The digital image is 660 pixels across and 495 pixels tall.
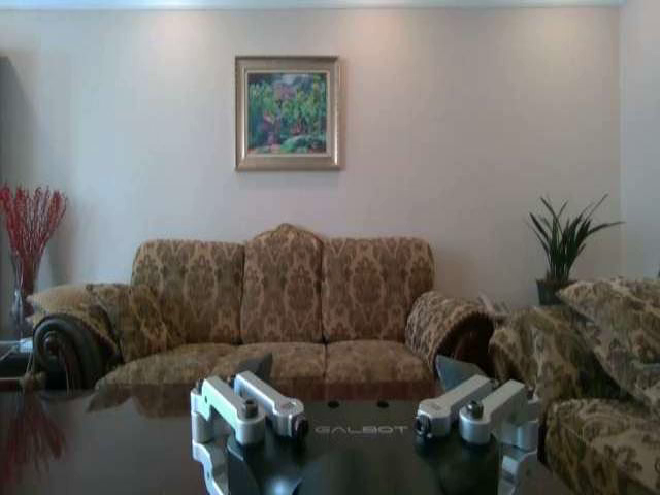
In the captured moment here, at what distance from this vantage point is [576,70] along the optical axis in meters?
2.626

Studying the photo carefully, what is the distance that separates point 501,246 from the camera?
2.579 metres

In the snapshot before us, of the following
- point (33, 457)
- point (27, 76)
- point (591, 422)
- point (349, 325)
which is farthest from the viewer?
point (27, 76)

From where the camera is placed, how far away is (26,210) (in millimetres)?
2377

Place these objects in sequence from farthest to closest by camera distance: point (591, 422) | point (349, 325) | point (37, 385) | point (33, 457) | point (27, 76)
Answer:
point (27, 76) > point (349, 325) > point (37, 385) > point (591, 422) > point (33, 457)

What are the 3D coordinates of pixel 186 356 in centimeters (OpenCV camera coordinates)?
(-79.2, 41.6, 178.7)

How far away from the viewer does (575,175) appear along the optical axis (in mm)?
2610

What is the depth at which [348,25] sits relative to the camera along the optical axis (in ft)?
8.514

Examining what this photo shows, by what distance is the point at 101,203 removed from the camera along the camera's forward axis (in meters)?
2.531

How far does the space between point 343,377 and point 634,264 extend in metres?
2.462

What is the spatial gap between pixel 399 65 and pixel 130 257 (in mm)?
2333

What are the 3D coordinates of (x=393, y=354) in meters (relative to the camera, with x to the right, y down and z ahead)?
(0.318, 0.406, 1.789)

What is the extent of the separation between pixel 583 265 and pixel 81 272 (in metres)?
3.855

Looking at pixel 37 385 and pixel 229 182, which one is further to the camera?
pixel 229 182

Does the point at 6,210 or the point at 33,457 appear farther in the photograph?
the point at 6,210

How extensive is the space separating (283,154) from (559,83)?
220.7 centimetres

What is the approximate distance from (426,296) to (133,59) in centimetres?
254.9

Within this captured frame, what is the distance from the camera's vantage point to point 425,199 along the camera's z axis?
2.579 metres

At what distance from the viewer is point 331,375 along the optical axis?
160.5 cm

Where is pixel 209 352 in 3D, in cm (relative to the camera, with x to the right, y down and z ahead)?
(-71.2, 42.8, 191.8)

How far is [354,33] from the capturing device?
2.595m

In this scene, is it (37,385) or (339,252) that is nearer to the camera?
(37,385)

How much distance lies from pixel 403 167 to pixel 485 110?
723 millimetres
